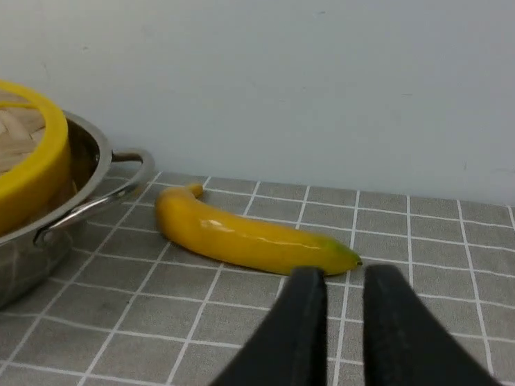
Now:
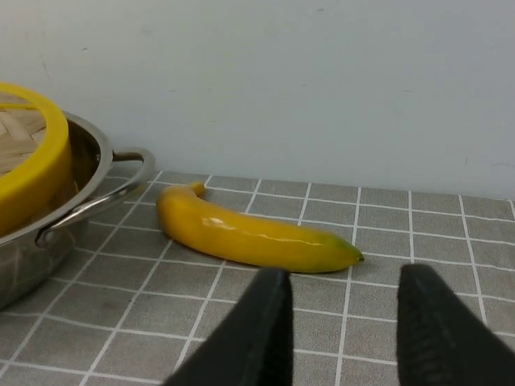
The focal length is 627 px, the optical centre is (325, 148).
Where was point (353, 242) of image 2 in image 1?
[351, 246]
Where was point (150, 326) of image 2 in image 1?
[148, 327]
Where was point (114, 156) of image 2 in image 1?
[113, 157]
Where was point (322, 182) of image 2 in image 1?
[321, 185]
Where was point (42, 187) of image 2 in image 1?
[41, 187]
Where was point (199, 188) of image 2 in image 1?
[197, 190]
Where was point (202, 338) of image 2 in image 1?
[199, 340]
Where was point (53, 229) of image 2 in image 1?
[52, 229]
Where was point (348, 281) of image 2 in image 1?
[347, 285]
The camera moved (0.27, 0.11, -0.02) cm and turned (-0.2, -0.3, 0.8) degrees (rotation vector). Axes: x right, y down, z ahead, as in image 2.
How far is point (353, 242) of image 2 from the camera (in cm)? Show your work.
Match in image 1: (351, 246)
Lens distortion: small
With the camera's turn undone = (351, 246) rotated by (0.2, 0.3, -0.8) degrees = (356, 243)
Parallax in x = 356 - 353 = 3 px, too small to triangulate
Depth by eye ≈ 51.7 cm
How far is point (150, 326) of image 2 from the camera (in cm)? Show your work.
Match in image 1: (148, 327)
Lens distortion: small
With the camera's turn undone = (148, 327) rotated by (0.2, 0.3, -0.8) degrees = (154, 327)
Parallax in x = 154 - 150 = 4 px, too small to triangulate
Depth by eye ≈ 41.2 cm
